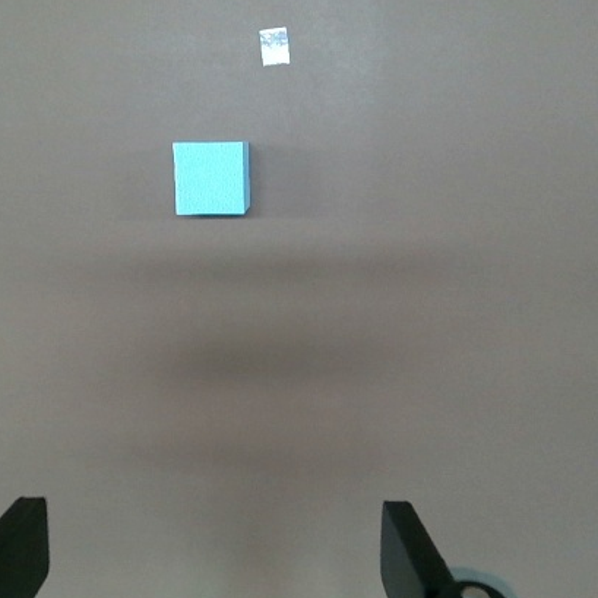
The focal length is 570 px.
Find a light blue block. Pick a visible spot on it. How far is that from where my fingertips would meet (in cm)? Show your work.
Where the fingertips would meet: pixel (217, 511), depth ≈ 16.4 cm
Light blue block: pixel (211, 170), depth ≈ 48.0 cm
Forward = object depth - fingertip depth = 48.0 - 16.4 = 31.6 cm
Right of the fingertips ≈ -2.5 cm
Down from the fingertips ≈ -17.0 cm
Total distance = √(forward² + right² + down²) = √(31.6² + (-2.5)² + (-17.0)²) = 36.0 cm
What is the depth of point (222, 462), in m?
0.618
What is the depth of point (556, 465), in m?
0.594
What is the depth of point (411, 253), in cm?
54.5
